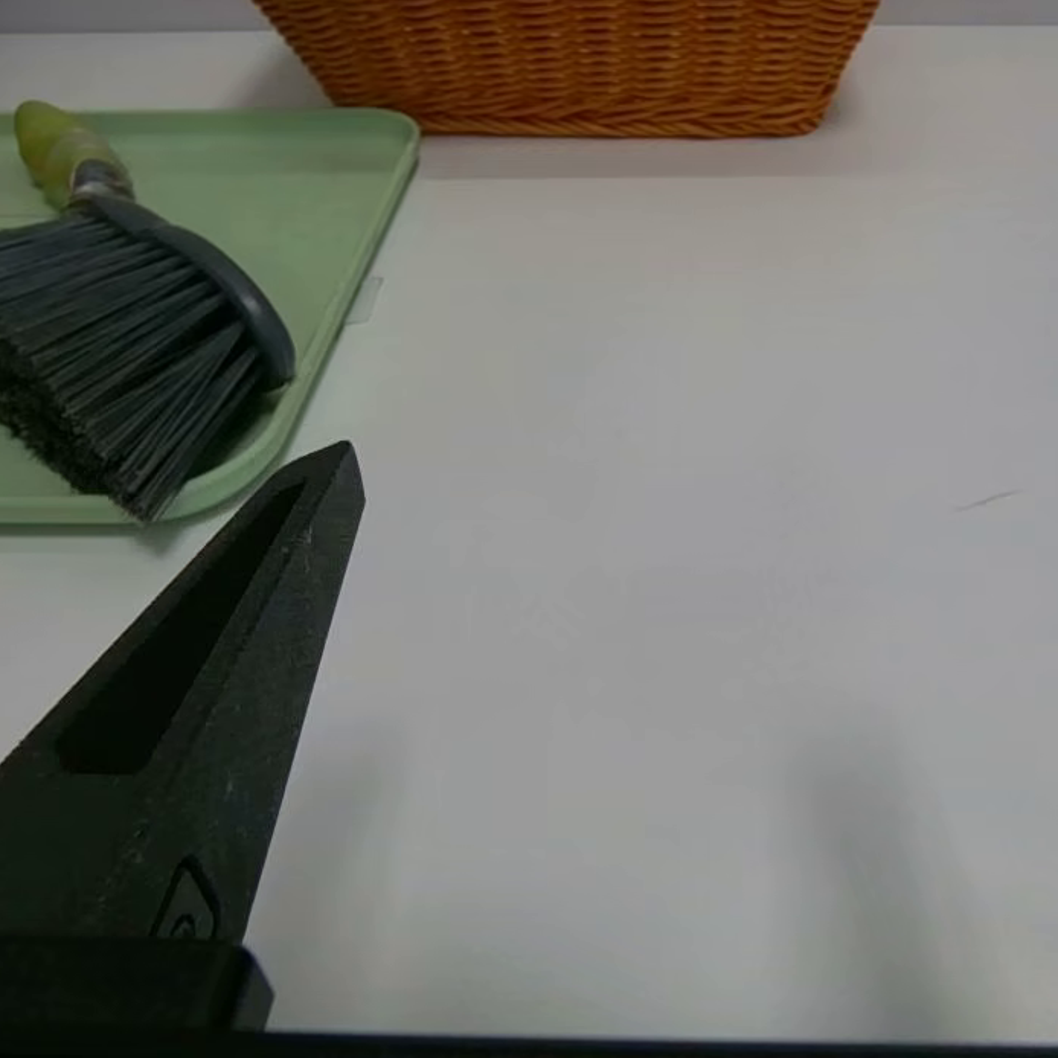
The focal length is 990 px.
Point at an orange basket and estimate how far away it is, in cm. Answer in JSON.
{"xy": [567, 43], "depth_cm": 41.7}
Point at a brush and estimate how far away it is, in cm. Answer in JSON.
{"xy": [89, 343], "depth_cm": 24.4}
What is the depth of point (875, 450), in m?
0.288
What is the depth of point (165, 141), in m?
0.449
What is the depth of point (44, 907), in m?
0.062
